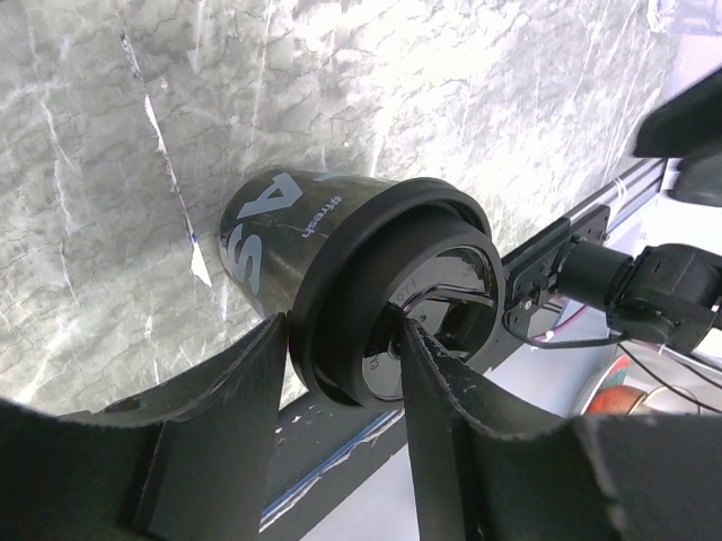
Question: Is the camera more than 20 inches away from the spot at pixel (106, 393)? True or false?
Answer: false

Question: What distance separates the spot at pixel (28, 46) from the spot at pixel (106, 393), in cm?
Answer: 14 centimeters

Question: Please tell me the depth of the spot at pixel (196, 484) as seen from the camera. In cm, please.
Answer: 7 centimeters

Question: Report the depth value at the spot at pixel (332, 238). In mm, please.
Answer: 129 millimeters

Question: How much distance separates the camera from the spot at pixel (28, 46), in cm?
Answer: 14 centimeters

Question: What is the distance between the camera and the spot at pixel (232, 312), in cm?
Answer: 23 centimeters

